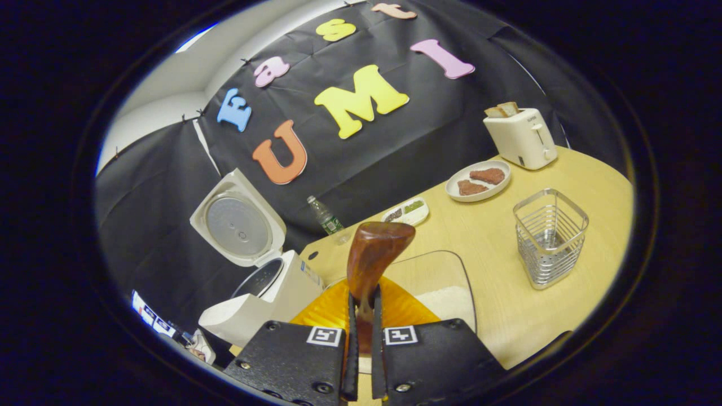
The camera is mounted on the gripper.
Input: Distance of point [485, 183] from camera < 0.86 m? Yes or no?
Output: Yes
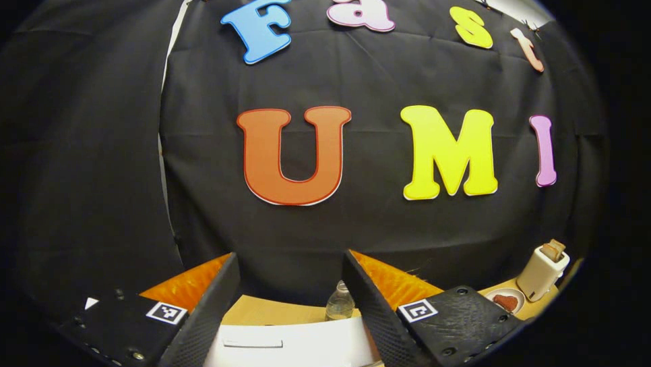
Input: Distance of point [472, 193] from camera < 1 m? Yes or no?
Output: Yes
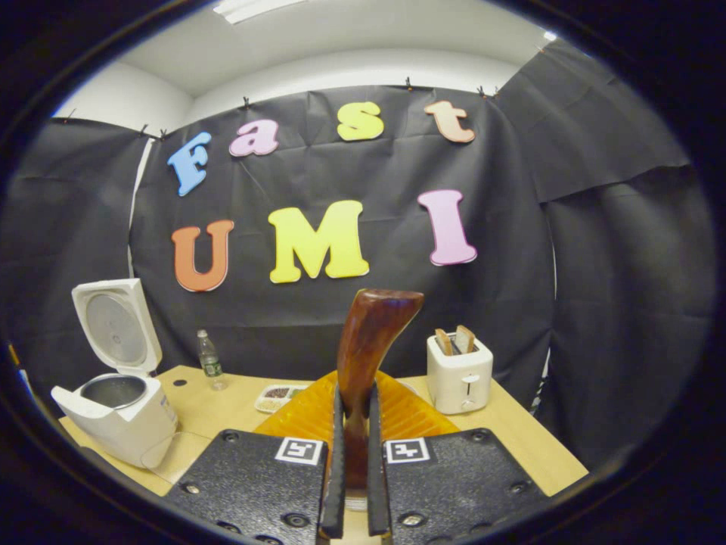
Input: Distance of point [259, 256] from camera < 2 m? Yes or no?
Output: Yes
